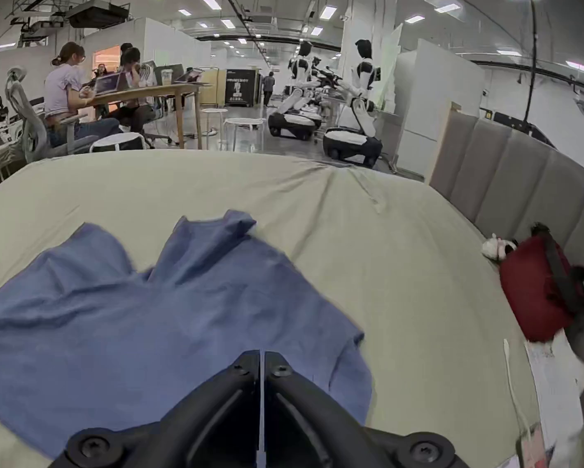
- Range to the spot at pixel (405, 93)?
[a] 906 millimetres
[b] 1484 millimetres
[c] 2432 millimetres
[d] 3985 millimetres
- [c] 2432 millimetres
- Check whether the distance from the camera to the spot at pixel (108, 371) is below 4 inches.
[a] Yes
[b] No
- [b] No
